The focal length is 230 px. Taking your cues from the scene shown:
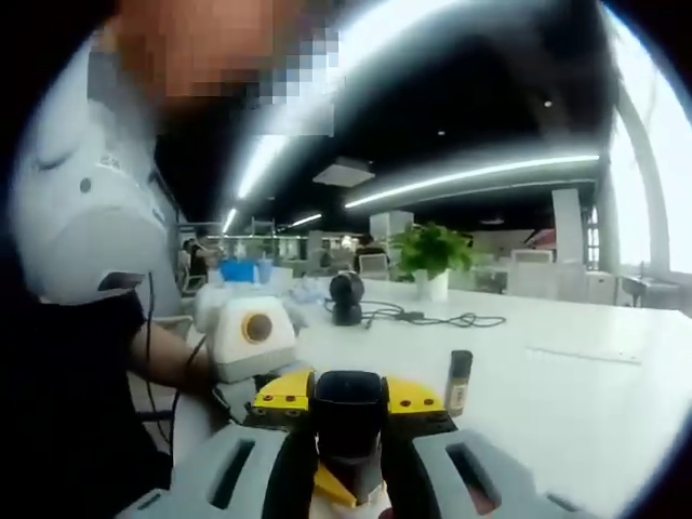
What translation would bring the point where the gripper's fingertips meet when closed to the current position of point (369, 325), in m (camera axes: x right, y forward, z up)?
(0.022, 0.461, -0.102)

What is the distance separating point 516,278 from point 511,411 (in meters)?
1.272

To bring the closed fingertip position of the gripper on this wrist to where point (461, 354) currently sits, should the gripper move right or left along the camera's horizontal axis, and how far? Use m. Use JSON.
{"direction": "right", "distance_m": 0.102}

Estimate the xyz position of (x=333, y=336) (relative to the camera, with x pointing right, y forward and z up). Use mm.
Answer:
(-54, 517, -165)

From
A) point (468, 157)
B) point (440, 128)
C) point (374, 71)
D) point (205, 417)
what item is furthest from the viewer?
point (468, 157)

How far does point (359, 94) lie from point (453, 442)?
2.878 m

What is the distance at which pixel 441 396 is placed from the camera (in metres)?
0.257

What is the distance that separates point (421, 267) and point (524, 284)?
0.815m

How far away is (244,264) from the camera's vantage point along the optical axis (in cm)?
132.9

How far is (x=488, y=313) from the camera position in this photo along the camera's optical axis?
2.141 ft

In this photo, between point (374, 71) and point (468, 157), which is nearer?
point (374, 71)

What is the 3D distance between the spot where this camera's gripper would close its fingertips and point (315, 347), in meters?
0.351

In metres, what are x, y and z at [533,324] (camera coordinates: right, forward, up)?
(0.491, 0.483, -0.163)

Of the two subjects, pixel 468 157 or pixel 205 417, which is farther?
pixel 468 157

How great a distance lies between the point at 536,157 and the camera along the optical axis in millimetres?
2566

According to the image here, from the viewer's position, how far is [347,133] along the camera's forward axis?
294.7 centimetres

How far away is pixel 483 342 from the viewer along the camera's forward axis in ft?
1.403

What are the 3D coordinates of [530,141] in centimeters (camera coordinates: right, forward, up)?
(257.1, 228.1, 185.3)

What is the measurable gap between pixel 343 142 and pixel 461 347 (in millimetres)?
3508

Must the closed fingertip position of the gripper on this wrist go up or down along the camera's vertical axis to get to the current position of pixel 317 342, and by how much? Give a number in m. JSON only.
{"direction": "down", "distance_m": 0.111}

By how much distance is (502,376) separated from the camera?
10.85 inches

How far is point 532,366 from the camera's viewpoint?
0.280 metres

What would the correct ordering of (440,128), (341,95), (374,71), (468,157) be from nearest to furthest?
1. (374,71)
2. (341,95)
3. (440,128)
4. (468,157)

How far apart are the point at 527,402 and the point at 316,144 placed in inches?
149.29

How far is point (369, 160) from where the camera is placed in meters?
3.773

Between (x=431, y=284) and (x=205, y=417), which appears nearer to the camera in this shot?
(x=205, y=417)

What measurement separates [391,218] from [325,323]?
4.577 meters
